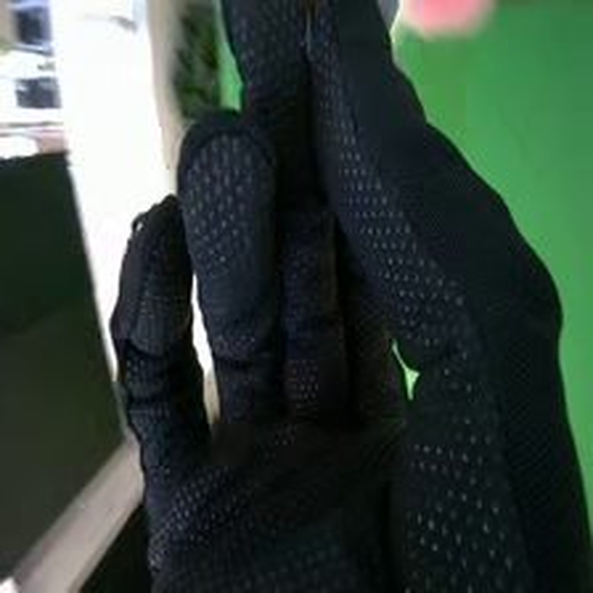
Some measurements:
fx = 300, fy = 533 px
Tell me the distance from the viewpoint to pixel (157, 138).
2.315m.
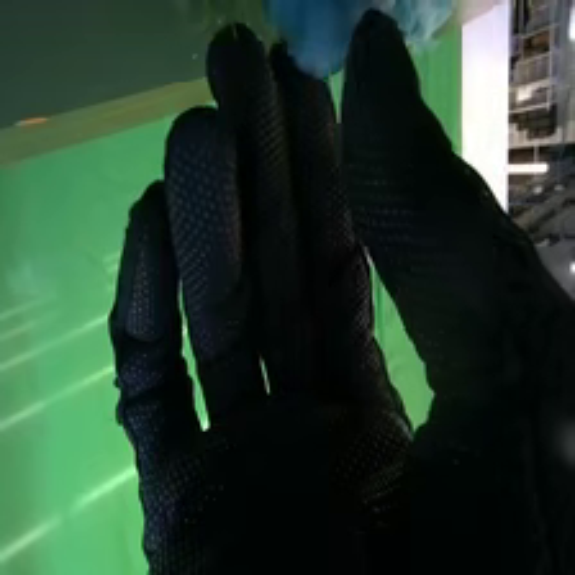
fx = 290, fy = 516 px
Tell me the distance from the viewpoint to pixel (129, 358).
0.102m.
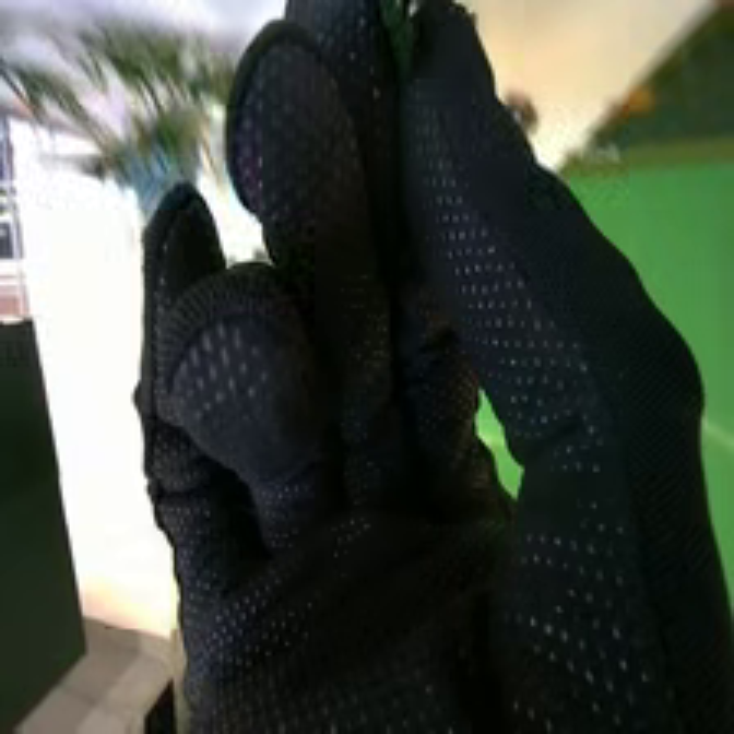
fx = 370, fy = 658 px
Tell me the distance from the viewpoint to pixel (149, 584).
2.581m.
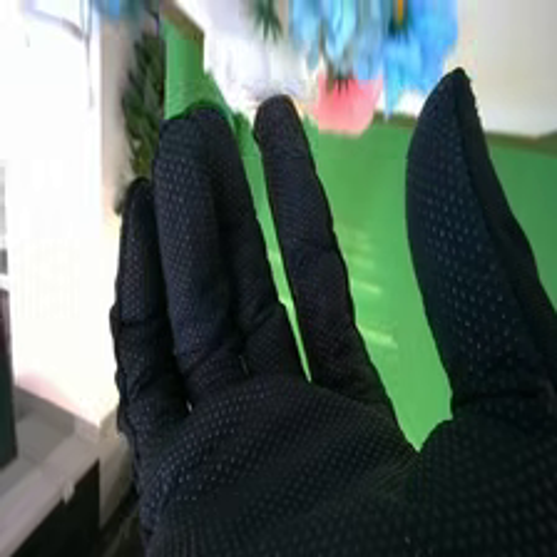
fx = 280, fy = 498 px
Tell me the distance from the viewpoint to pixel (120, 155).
2.391m.
